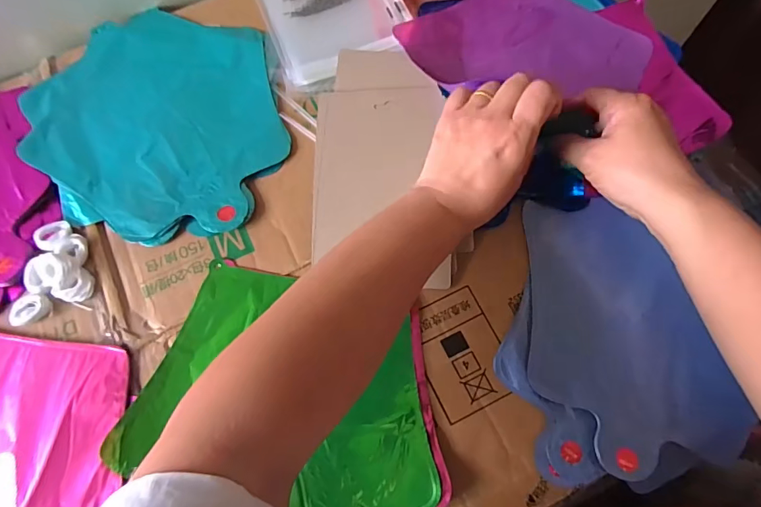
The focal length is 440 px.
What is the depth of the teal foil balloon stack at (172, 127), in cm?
41.2
